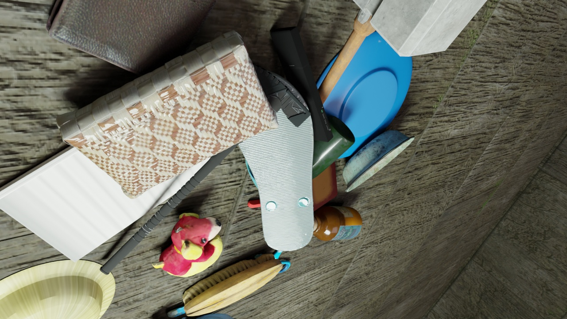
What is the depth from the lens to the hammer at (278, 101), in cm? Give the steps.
Edge pixels: (265, 70), (107, 274)
Actual size across the view: about 31.0 cm
Size in the image = sqrt((265 - 107)^2 + (274 - 70)^2) = 258 px
Focal length: about 410 px
Depth = focal length * actual size / size in the image = 410 * 31.0 / 258 = 49.3 cm
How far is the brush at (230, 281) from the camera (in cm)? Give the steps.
Edge pixels: (184, 313), (288, 261)
Actual size across the view: about 20.6 cm
Size in the image = sqrt((288 - 184)^2 + (313 - 261)^2) = 116 px
Depth = focal length * actual size / size in the image = 410 * 20.6 / 116 = 72.8 cm
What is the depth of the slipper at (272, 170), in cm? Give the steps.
Edge pixels: (277, 74), (275, 249)
Actual size across the view: about 23.4 cm
Size in the image = sqrt((277 - 275)^2 + (249 - 74)^2) = 175 px
Depth = focal length * actual size / size in the image = 410 * 23.4 / 175 = 54.8 cm
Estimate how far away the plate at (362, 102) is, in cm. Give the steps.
Edge pixels: (405, 56), (340, 157)
Actual size across the view: about 19.1 cm
Size in the image = sqrt((405 - 340)^2 + (157 - 56)^2) = 120 px
Depth = focal length * actual size / size in the image = 410 * 19.1 / 120 = 65.3 cm
